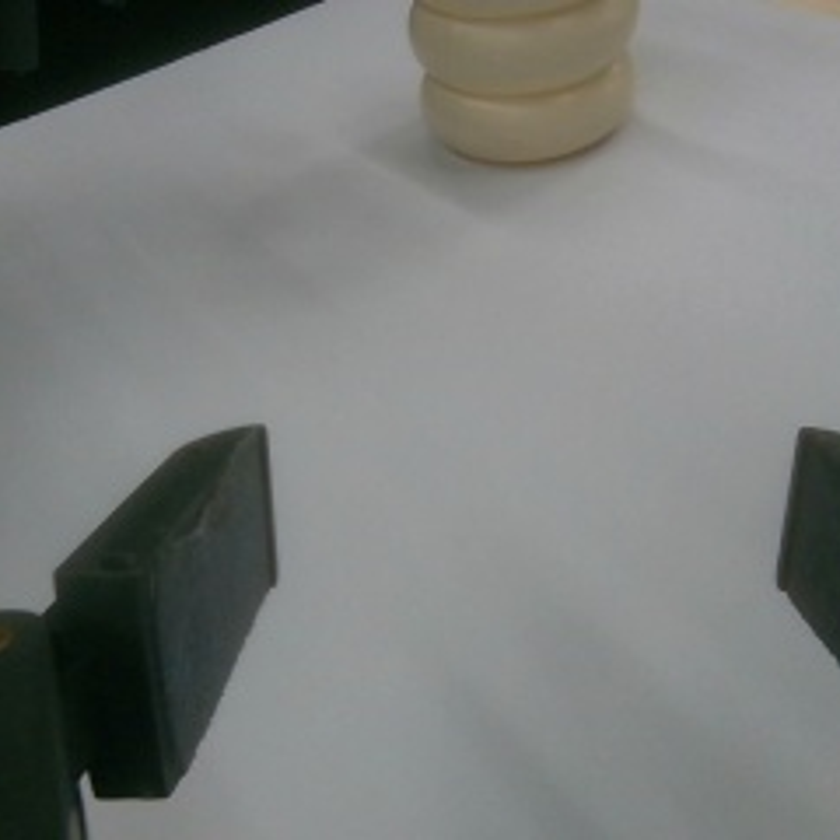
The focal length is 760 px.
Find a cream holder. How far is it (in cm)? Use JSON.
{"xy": [526, 85], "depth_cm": 32.0}
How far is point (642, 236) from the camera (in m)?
0.303
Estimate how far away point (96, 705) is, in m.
0.069
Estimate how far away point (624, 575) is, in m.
0.204
